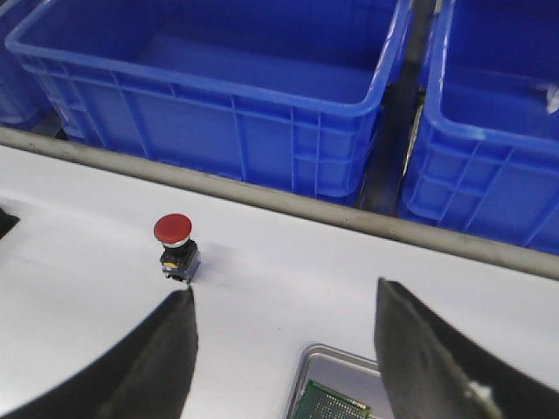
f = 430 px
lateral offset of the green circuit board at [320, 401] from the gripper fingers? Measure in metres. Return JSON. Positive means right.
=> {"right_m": 0.035}
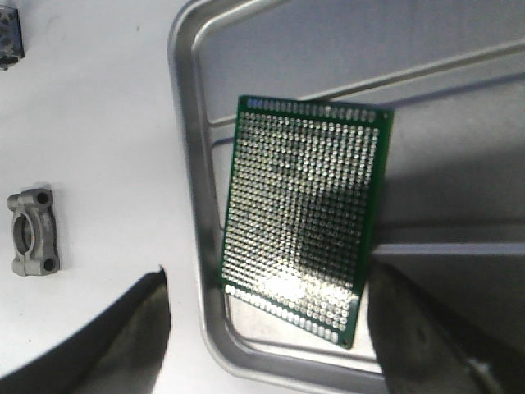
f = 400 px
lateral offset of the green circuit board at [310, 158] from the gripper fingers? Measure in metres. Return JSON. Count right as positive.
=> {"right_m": 0.014}
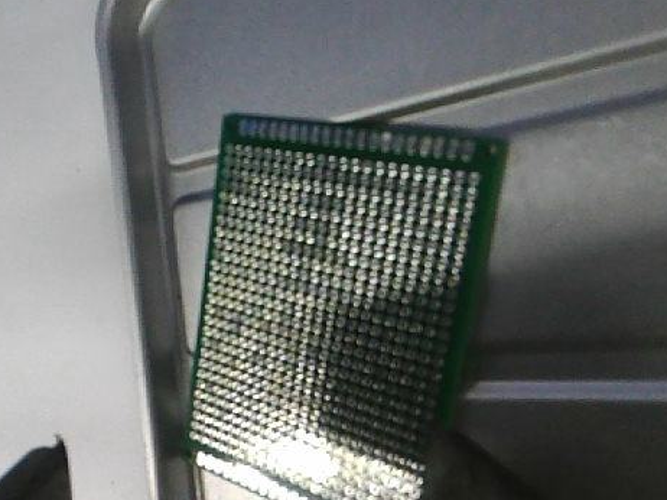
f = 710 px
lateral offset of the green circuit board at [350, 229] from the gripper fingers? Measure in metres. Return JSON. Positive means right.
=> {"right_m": 0.019}
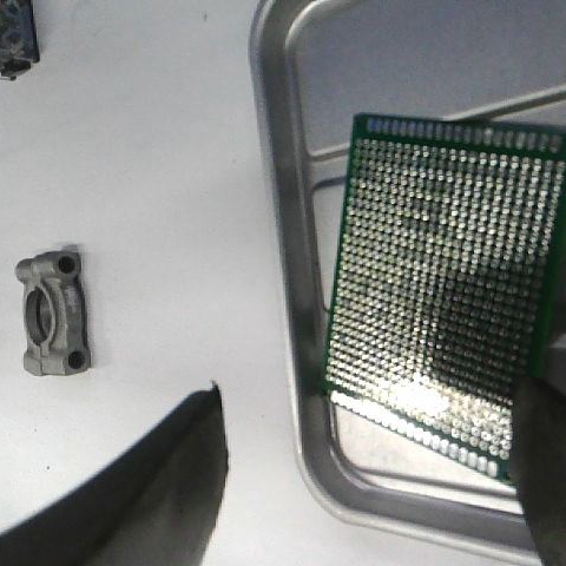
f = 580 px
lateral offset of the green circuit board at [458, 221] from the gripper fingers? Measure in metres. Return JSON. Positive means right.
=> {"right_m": 0.021}
